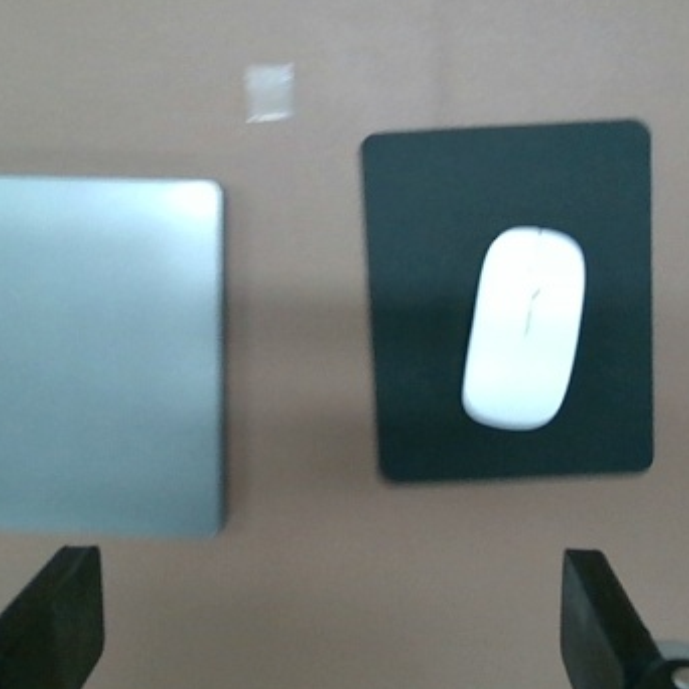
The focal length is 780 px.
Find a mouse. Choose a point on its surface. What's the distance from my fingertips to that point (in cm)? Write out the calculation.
Where the fingertips would meet: pixel (333, 568), depth ~ 16.4 cm
Mouse: pixel (522, 345), depth ~ 45.2 cm
Forward = object depth - fingertip depth = 45.2 - 16.4 = 28.8 cm
Right of the fingertips ~ 9.1 cm
Down from the fingertips ~ -2.0 cm
Straight-line distance = sqrt(forward**2 + right**2 + down**2) = sqrt(28.8**2 + 9.1**2 + (-2.0)**2) = 30.3 cm
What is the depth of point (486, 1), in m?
0.430
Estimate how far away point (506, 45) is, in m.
0.433
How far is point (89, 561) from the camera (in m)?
0.146
